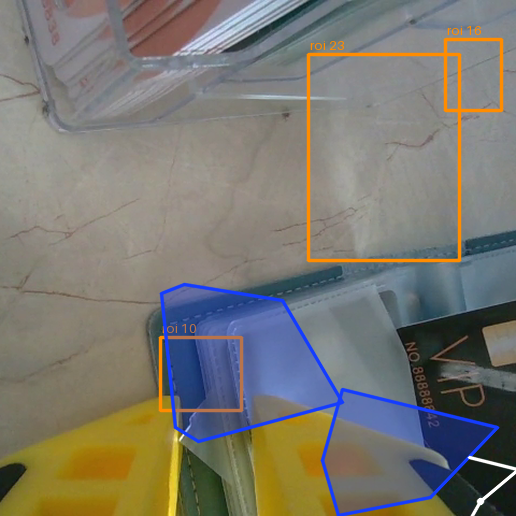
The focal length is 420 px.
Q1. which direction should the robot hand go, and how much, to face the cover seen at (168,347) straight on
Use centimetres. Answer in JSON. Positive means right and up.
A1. {"right_cm": -1.0, "up_cm": 1.3}

